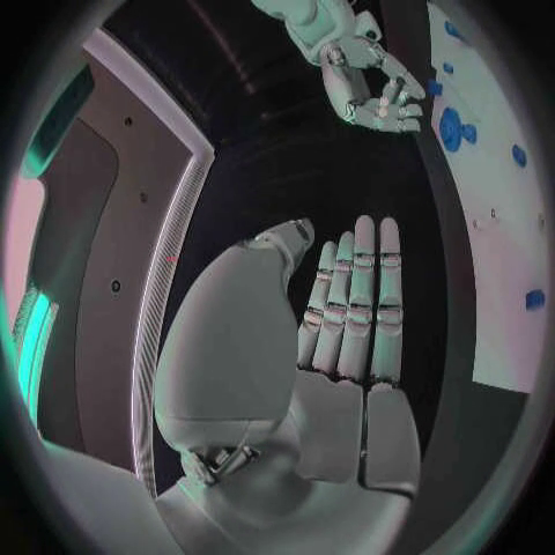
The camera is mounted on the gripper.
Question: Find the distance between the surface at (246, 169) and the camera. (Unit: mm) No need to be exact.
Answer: Roughly 1014 mm

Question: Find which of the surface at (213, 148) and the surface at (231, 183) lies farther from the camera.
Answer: The surface at (213, 148)

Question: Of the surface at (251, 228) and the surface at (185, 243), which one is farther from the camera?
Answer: The surface at (185, 243)

